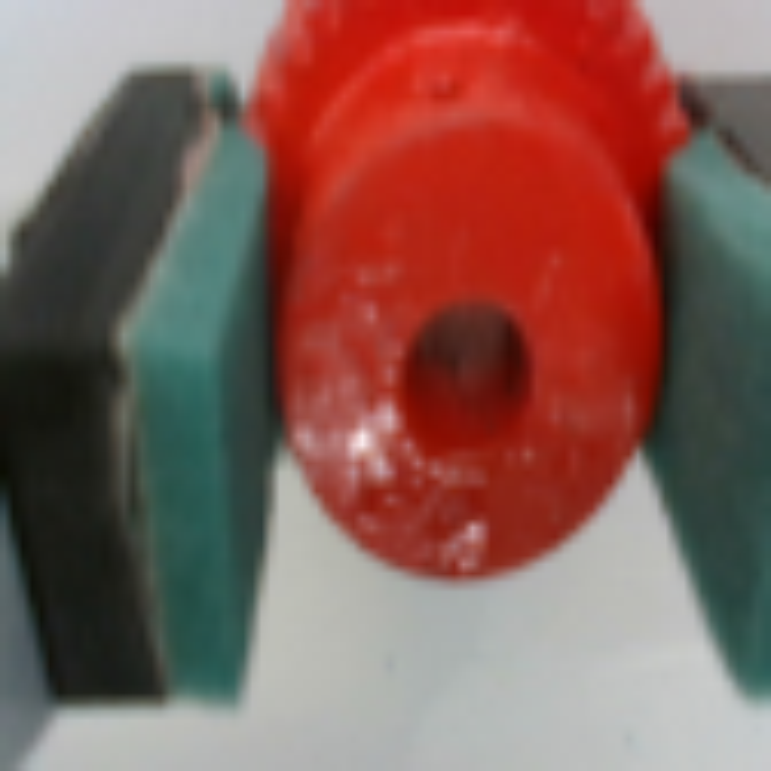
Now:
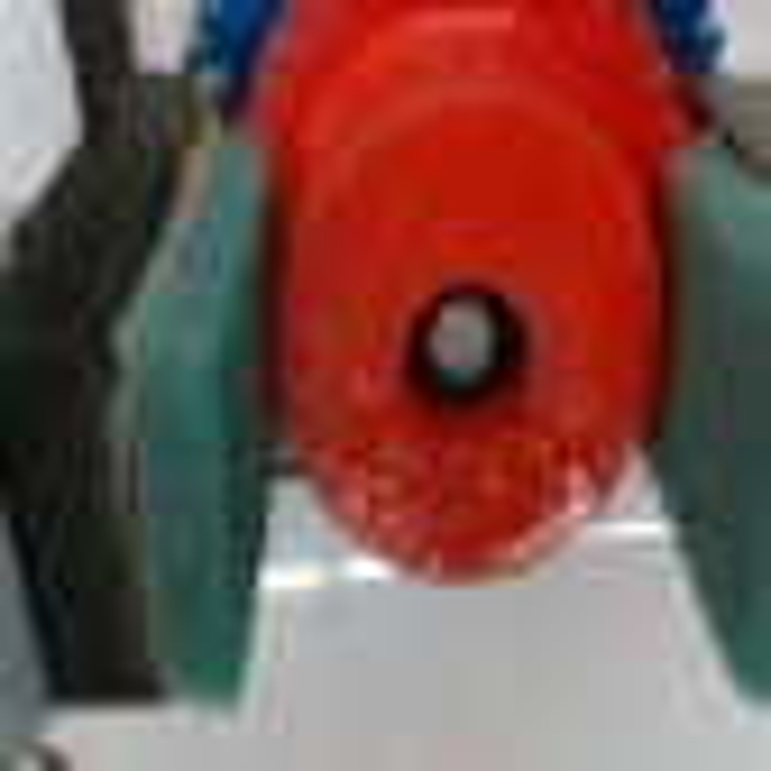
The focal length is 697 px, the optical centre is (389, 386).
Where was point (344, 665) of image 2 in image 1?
out of view
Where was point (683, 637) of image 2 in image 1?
out of view
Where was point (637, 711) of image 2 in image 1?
out of view
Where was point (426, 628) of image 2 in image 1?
out of view
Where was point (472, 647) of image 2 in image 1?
out of view
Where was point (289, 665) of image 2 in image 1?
out of view
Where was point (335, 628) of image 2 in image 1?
out of view
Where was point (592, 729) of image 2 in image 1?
out of view
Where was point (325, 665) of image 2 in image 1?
out of view
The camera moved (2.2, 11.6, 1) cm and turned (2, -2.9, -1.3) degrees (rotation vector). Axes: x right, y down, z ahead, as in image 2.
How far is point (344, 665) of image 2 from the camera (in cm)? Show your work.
Match in image 1: out of view, so can't triangulate
Estimated depth ≈ 33.5 cm
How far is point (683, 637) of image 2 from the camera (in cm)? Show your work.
Match in image 1: out of view, so can't triangulate
Estimated depth ≈ 33.3 cm
